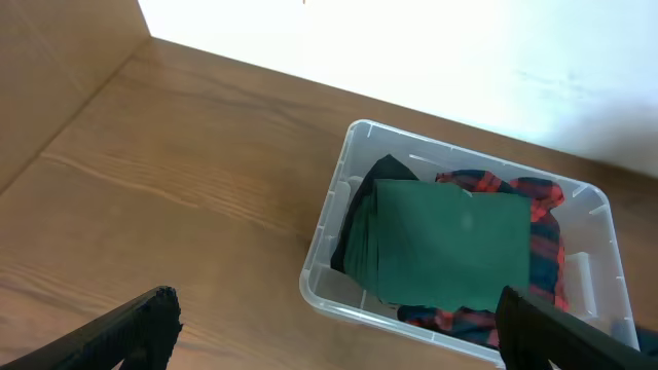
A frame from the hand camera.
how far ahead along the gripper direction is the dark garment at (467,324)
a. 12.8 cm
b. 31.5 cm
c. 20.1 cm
c.
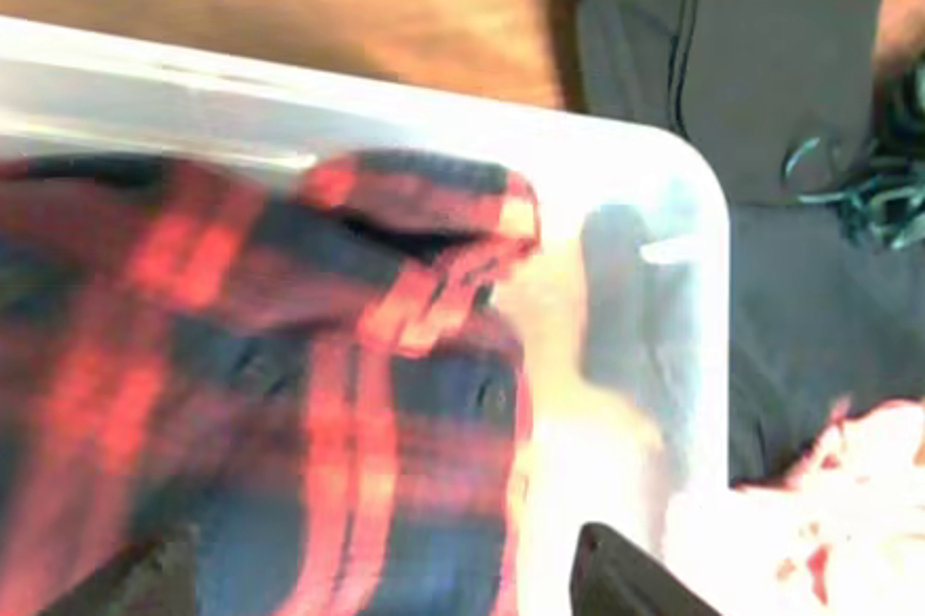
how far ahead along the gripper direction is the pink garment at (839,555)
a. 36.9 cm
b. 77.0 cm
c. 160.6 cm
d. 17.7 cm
d.
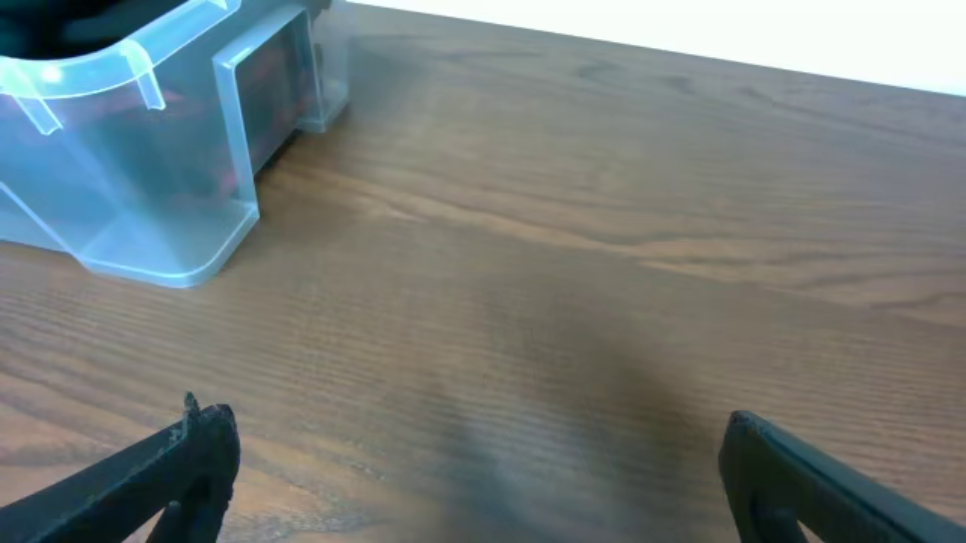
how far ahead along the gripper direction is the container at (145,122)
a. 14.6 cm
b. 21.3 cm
a.
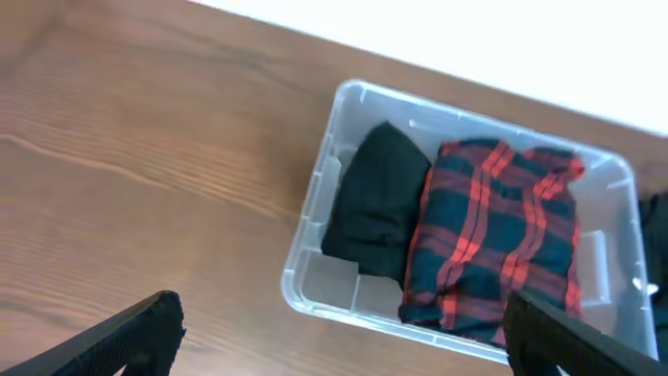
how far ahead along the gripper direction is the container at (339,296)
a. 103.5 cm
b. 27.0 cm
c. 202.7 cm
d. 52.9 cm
b.
